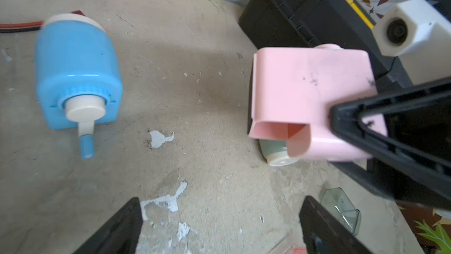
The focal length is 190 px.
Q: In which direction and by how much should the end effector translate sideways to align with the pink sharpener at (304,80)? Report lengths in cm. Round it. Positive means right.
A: +5
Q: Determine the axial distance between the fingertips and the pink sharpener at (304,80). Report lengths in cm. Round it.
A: 5
